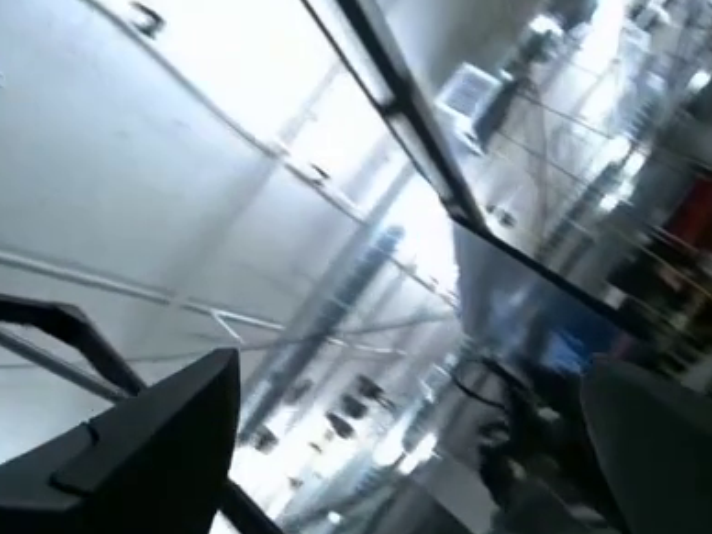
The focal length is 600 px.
**Question:** delta depth the spot at 676,90 vs the spot at 382,111? In m, please.
**Answer:** 2.32 metres

**Question:** Depth to the spot at 268,294, please. In m, please.
**Answer:** 3.22 metres

**Question:** Which is closer to where the photo was taken from, the spot at 388,140 or the spot at 202,101?
**Answer:** the spot at 202,101

**Question:** Which lies at the greater depth: the spot at 656,149 or the spot at 311,305?
**Answer:** the spot at 656,149

